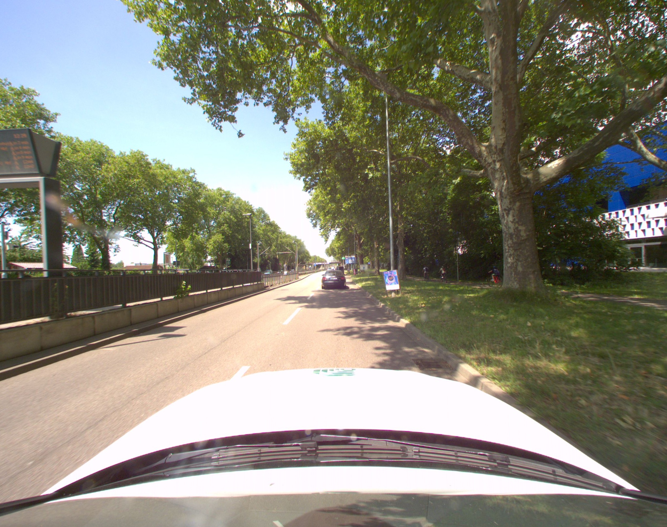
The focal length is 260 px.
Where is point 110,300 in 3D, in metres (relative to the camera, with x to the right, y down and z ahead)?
(-5.30, 0.87, 6.21)

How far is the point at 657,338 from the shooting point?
409cm

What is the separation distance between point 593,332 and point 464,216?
2346cm

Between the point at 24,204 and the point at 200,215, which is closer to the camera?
the point at 24,204

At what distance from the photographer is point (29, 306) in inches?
178

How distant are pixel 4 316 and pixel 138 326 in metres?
2.28

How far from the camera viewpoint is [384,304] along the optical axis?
9.98 m

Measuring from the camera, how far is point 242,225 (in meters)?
69.2

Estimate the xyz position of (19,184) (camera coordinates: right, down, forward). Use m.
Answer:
(-6.17, -1.52, 5.15)

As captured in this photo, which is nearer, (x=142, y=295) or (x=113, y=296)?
(x=113, y=296)

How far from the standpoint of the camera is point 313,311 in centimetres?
912

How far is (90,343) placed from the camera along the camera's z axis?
4967mm

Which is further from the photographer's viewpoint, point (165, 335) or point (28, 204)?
point (28, 204)

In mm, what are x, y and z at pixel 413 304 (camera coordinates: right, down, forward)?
(2648, 1339, 8798)

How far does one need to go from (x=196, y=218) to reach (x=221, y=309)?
4370 centimetres

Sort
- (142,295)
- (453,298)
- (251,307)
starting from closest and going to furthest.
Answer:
(142,295) → (453,298) → (251,307)

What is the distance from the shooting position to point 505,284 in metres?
8.22

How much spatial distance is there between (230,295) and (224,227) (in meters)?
52.8

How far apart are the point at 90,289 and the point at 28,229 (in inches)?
1577

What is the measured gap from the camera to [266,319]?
25.3 ft

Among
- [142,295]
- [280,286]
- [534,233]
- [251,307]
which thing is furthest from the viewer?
[280,286]

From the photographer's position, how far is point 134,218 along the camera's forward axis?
3285cm

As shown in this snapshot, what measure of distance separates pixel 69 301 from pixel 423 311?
814 cm
